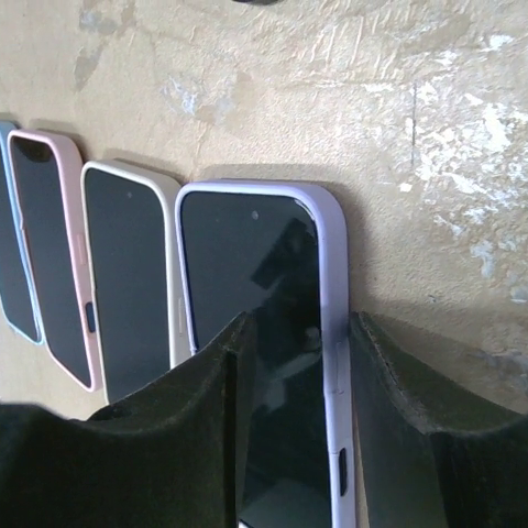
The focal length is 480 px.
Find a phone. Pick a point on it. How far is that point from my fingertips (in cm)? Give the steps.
Where the fingertips would meet: at (304, 320), depth ≈ 15.0 cm
Phone: at (42, 151), depth ≈ 24.5 cm
Forward = object depth − fingertip depth = 24.5 − 15.0 = 9.5 cm
Right of the fingertips ≈ -13.6 cm
Down from the fingertips ≈ -7.8 cm
Straight-line distance = √(forward² + right² + down²) = √(9.5² + (-13.6)² + (-7.8)²) = 18.3 cm
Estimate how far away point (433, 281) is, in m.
0.132
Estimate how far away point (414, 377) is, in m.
0.092
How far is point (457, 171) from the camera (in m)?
0.120
